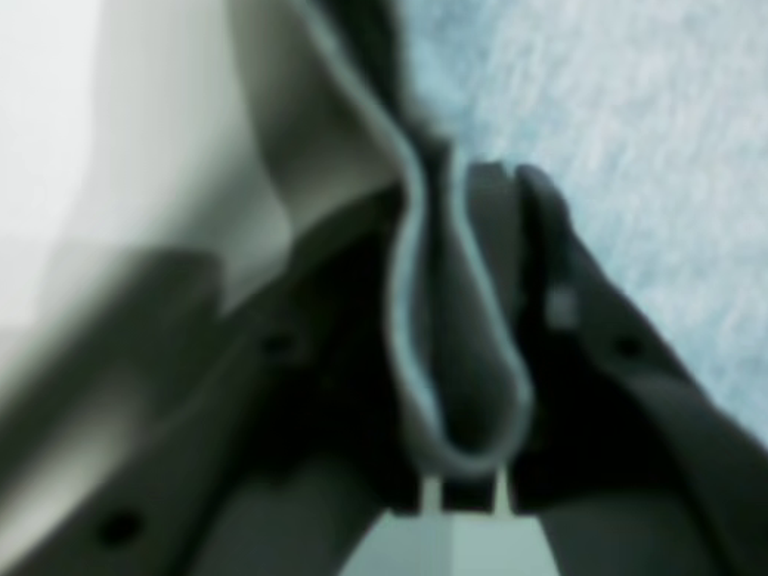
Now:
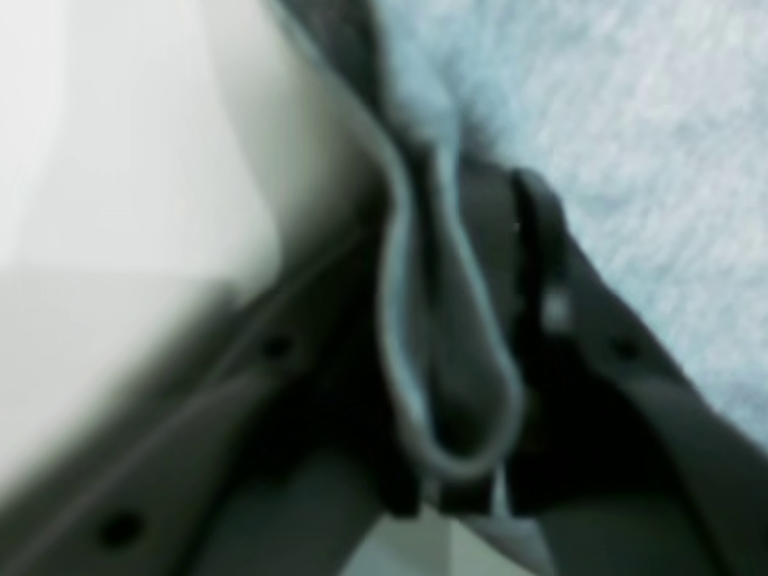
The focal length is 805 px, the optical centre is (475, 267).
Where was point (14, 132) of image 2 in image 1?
out of view
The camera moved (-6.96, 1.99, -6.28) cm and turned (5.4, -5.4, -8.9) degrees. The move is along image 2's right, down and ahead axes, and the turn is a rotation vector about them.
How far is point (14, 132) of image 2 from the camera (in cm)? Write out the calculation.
Match in image 1: out of view, so can't triangulate
Estimated depth ~ 12.0 cm
